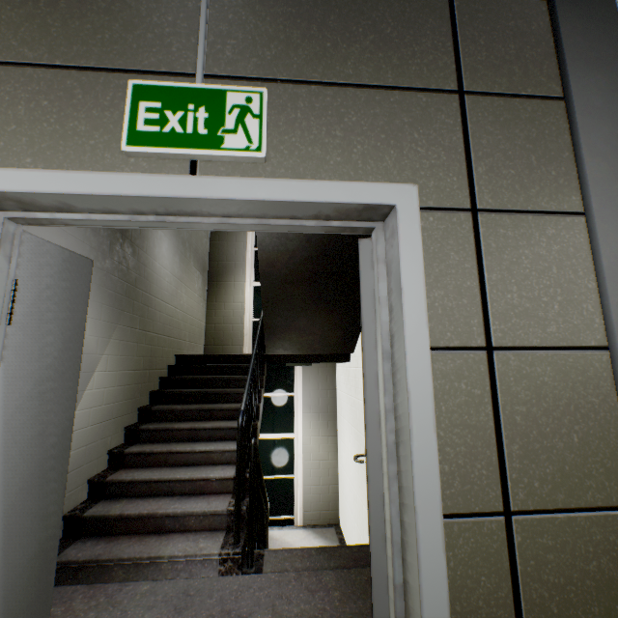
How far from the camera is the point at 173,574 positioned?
231 cm

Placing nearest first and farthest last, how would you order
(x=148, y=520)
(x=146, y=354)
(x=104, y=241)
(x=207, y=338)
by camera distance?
(x=148, y=520) → (x=104, y=241) → (x=146, y=354) → (x=207, y=338)

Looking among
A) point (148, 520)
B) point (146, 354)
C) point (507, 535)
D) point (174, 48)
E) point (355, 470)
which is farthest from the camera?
point (355, 470)

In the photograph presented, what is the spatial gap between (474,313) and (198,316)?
6184mm

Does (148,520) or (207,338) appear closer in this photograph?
(148,520)

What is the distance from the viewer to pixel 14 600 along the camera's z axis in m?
1.14

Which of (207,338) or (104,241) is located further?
(207,338)

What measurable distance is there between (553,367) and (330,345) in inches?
161

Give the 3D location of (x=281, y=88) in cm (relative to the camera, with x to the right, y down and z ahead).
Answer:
(-10, -82, 115)

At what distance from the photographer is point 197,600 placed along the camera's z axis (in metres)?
2.09

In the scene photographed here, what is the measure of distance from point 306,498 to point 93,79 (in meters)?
7.37

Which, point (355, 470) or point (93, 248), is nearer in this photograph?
point (93, 248)

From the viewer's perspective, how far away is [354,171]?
1.11 metres

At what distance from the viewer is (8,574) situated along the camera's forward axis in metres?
1.12

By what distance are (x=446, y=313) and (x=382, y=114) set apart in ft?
2.57

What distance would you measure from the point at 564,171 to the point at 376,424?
1.21 m

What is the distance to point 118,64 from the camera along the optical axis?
112cm

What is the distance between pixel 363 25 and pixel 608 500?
6.24 ft

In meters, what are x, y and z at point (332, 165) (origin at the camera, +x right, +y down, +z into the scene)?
(0.09, -0.52, 1.11)

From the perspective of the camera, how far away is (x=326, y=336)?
16.1ft

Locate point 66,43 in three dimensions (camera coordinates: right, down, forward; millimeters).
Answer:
(-877, -957, 1116)

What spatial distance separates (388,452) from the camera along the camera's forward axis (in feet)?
3.39

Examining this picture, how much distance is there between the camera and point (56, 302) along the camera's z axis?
1.34 m
